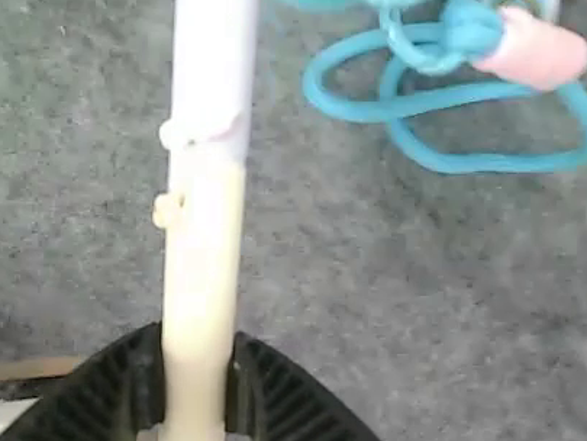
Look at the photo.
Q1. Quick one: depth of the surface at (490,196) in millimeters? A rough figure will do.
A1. 220 mm

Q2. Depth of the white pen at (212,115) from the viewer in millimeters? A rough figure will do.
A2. 108 mm

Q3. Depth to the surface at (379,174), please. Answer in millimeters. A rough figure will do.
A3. 213 mm

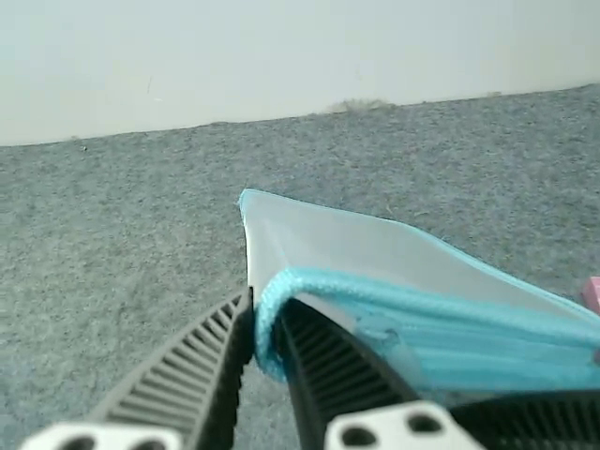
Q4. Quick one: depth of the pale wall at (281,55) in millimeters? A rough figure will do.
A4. 443 mm

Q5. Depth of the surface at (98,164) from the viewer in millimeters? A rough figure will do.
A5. 438 mm

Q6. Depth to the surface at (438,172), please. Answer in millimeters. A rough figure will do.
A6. 384 mm

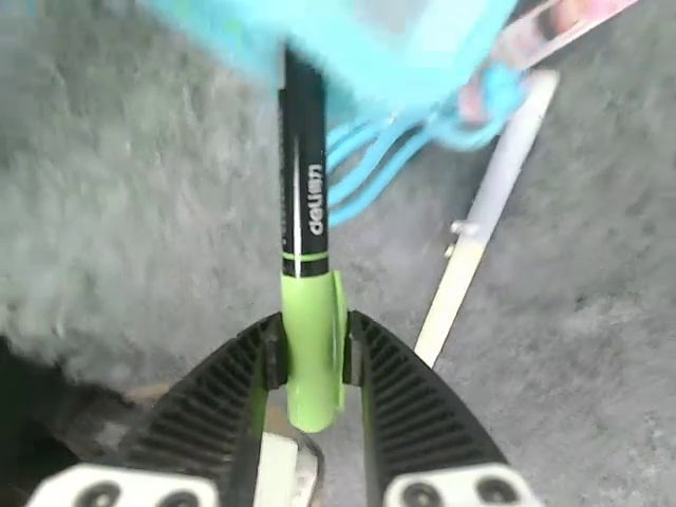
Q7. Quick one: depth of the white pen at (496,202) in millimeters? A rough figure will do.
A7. 205 mm

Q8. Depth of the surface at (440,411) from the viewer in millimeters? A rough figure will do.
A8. 95 mm

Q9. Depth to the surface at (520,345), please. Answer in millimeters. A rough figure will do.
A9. 240 mm

